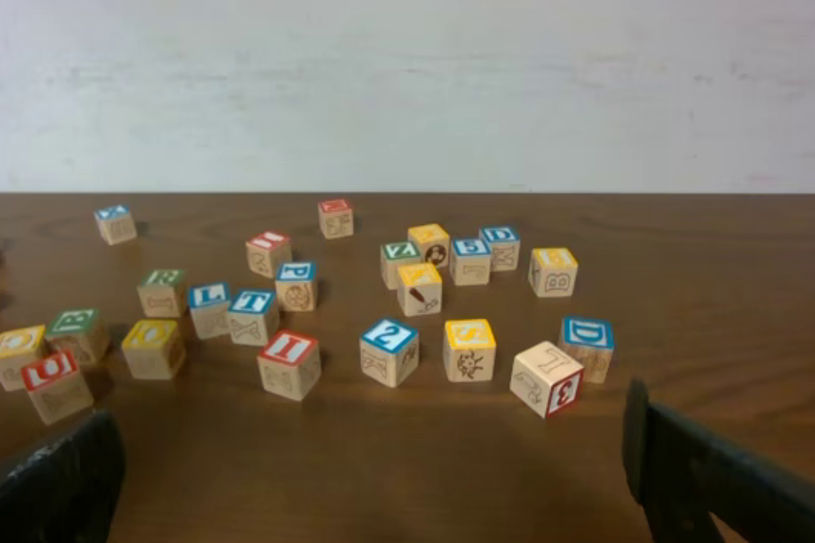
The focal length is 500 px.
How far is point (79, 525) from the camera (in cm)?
8.1
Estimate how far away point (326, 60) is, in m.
0.545
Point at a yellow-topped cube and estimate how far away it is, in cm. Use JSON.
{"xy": [468, 344], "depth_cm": 32.2}
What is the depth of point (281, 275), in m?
0.402
